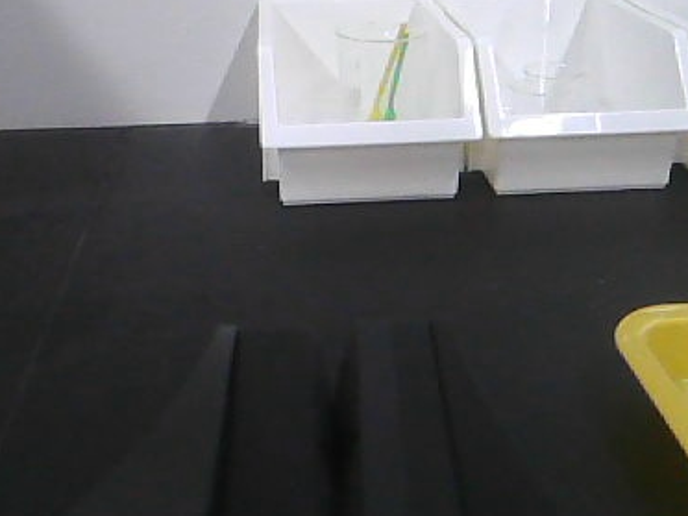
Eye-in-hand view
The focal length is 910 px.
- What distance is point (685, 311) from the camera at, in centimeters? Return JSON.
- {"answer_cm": 46.1}
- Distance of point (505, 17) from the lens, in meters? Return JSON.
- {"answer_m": 0.820}
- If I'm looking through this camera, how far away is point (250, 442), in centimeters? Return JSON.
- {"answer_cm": 9.3}
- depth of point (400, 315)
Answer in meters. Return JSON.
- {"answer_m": 0.526}
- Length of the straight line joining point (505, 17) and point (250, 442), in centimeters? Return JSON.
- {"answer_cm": 78.0}
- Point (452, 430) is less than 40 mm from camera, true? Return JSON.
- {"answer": false}
